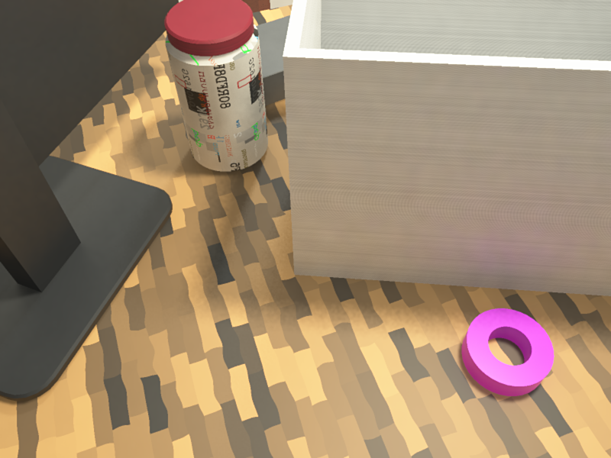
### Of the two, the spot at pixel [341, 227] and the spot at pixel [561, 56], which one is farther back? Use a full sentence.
Of the spot at pixel [341, 227] and the spot at pixel [561, 56], the more remote from the camera is the spot at pixel [561, 56].

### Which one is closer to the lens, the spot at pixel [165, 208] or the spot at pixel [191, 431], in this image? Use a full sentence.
Of the spot at pixel [165, 208] and the spot at pixel [191, 431], nearest the camera position is the spot at pixel [191, 431].

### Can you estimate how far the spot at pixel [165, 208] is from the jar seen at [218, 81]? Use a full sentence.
The direct distance between the jar seen at [218, 81] and the spot at pixel [165, 208] works out to 13.0 centimetres.

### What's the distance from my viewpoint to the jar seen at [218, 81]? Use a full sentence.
The distance from the camera to the jar seen at [218, 81] is 46.3 centimetres.

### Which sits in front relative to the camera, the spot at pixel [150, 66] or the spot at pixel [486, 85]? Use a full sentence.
From the camera's viewpoint, the closer of the spot at pixel [150, 66] and the spot at pixel [486, 85] is the spot at pixel [486, 85].

